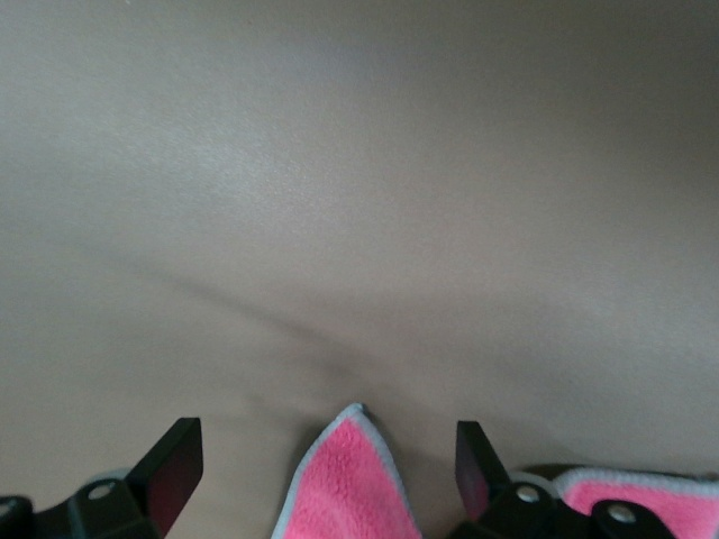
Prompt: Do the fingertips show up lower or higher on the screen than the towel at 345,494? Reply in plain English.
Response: The fingertips are higher in the photo.

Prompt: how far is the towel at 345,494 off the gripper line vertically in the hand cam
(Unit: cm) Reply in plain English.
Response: Estimate: 3.9 centimeters down.

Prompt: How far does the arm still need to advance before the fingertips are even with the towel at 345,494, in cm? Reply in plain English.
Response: Roughly 1.8 centimeters.

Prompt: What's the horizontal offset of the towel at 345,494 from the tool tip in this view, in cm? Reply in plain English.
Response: Probably 0.4 centimeters to the right.

